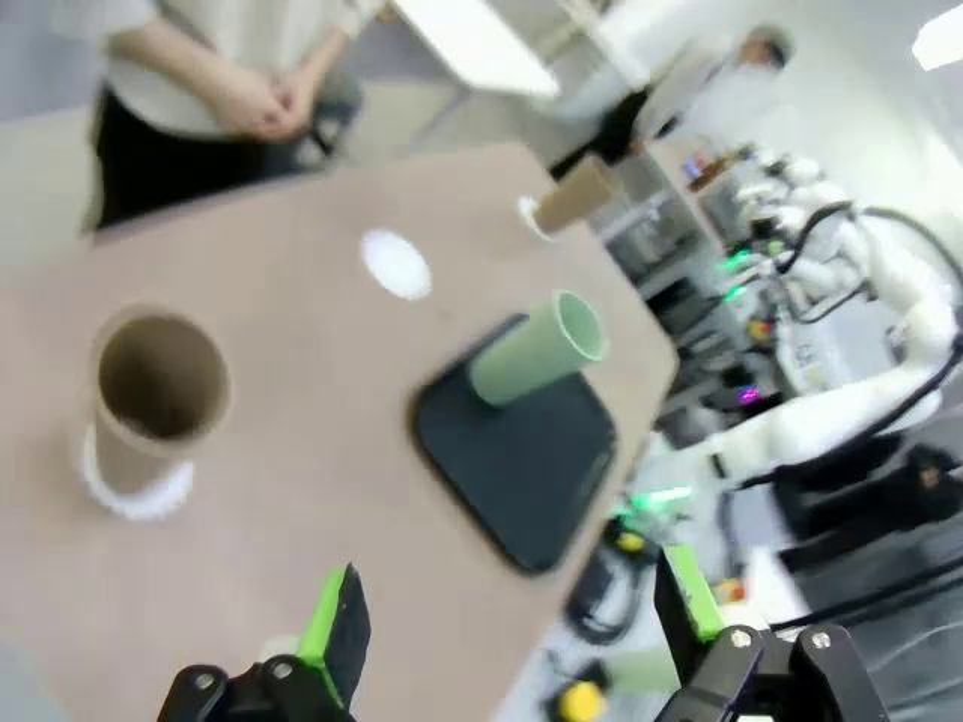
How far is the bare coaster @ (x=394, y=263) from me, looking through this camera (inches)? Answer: around 26.9 in
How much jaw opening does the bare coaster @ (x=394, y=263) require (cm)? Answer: around 11.2 cm
